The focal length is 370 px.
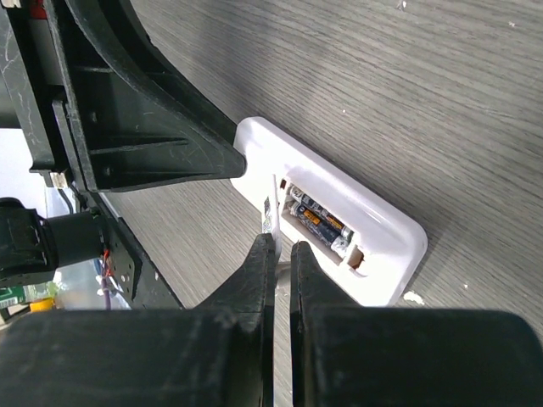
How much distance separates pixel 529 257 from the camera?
0.431 feet

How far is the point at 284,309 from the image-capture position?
0.298 ft

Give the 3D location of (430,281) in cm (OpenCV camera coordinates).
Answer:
(7.3, 3.6, 16.4)

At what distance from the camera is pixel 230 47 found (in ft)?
0.790

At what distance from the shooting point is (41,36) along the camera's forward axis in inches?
6.36

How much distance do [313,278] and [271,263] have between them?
18 millimetres

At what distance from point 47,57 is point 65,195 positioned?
0.474m

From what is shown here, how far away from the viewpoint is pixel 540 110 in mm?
121

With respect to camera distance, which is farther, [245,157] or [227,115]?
[227,115]

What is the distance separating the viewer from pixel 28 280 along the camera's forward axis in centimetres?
41.9

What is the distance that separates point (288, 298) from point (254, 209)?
0.169m

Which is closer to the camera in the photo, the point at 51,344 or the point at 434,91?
the point at 51,344

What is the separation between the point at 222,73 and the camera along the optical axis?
252 mm

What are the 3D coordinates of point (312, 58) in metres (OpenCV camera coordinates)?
(0.022, -0.076, 0.191)

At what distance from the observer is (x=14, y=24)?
0.503 feet

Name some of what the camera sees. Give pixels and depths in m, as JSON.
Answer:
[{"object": "batteries", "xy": [317, 220], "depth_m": 0.185}]

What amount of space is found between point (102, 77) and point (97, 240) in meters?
0.339

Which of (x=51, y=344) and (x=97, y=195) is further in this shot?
(x=97, y=195)
